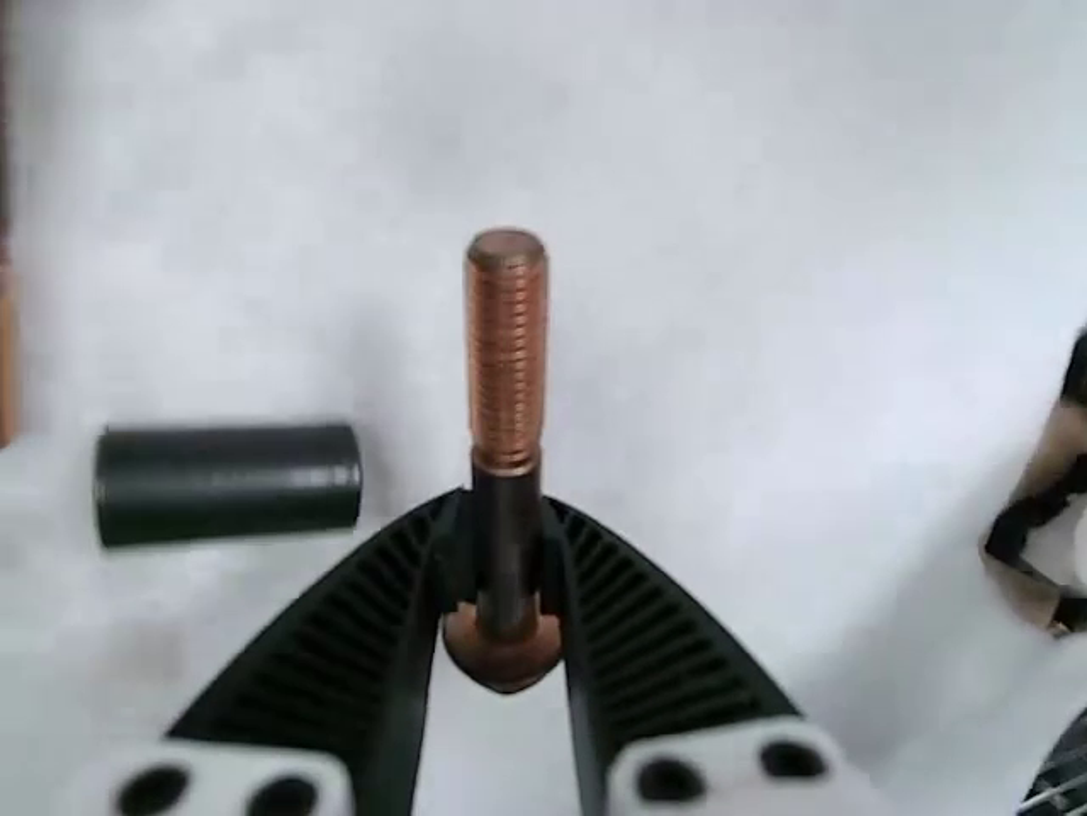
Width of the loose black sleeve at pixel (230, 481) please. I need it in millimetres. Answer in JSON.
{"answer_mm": 17}

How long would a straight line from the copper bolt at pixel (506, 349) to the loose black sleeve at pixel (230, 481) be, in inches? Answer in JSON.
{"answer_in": 2}

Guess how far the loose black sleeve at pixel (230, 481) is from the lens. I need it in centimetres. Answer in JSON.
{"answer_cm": 11}

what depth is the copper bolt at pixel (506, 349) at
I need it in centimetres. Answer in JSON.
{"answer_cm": 10}

